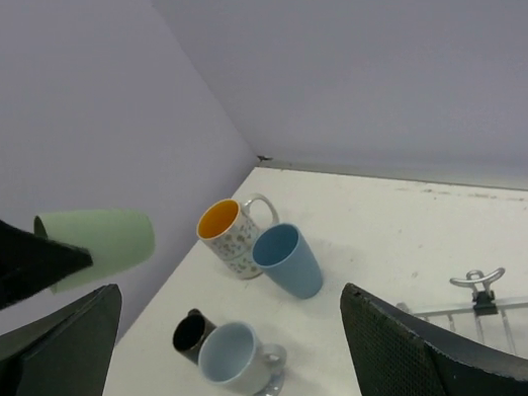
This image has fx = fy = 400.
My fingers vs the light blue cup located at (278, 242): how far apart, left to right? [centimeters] From here, 7.1 cm to the right.
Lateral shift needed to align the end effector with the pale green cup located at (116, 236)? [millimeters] Roughly 107 mm to the left.
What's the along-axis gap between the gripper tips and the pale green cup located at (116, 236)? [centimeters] Around 15.8 cm forward.
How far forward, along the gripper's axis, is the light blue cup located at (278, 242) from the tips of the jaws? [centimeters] 29.1 cm more.
